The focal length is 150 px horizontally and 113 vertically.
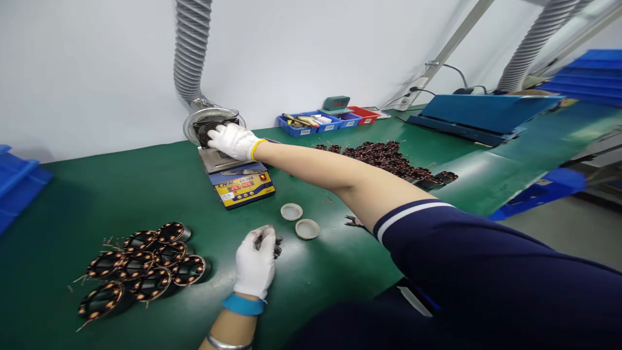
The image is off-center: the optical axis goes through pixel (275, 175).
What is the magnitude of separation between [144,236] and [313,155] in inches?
15.46

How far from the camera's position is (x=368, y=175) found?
0.183 meters

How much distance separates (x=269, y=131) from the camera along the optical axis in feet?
2.502

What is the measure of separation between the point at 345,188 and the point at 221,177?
0.284 m

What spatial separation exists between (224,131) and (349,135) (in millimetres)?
662

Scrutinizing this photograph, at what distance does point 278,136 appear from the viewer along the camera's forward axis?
0.712 m

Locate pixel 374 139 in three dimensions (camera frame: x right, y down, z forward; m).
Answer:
(0.490, -0.235, 0.749)

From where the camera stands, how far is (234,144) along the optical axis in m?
0.303

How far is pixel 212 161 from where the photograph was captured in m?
0.400

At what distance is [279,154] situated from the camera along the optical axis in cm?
25.4

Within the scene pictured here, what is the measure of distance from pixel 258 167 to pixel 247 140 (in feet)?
0.362

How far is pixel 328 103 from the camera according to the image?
80.2 centimetres

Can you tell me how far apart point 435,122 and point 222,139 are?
42.92 inches

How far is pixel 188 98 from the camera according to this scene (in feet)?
1.612

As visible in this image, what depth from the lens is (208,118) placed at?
0.405m

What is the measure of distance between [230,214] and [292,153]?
0.898 feet

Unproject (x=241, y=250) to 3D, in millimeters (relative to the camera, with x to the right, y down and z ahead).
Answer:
(-57, 168, 253)

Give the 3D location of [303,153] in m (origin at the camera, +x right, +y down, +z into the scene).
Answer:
(0.042, -0.043, 0.230)
